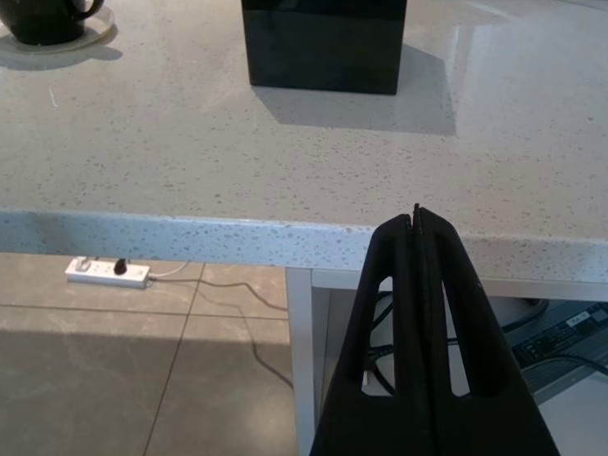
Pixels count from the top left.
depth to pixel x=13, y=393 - 126cm
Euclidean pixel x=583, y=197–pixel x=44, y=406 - 125cm
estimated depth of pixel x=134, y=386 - 125cm
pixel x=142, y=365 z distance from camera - 129cm
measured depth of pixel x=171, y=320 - 138cm
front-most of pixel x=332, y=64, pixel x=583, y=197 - Pixel x=583, y=197
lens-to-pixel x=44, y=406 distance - 123cm
